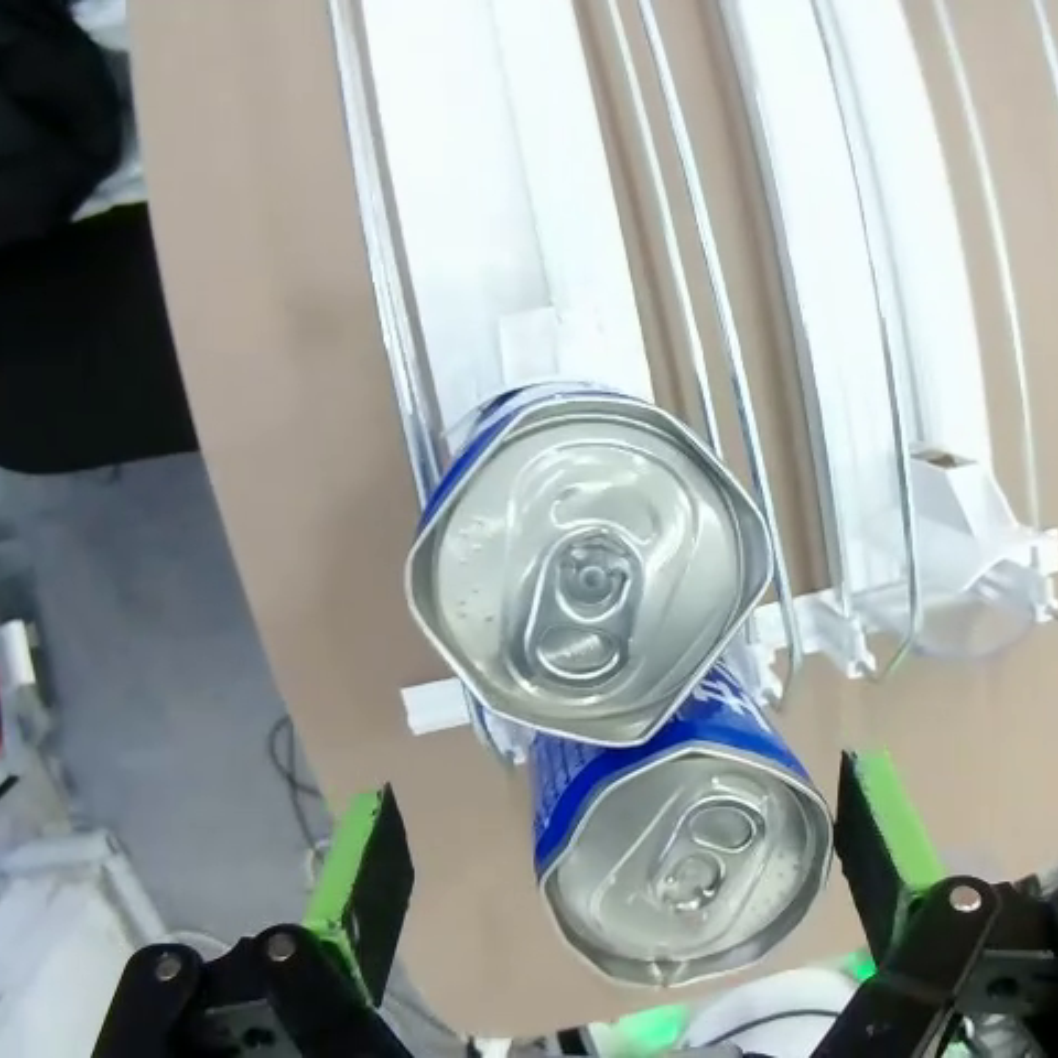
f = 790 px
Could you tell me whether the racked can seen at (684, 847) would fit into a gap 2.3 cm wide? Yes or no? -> no
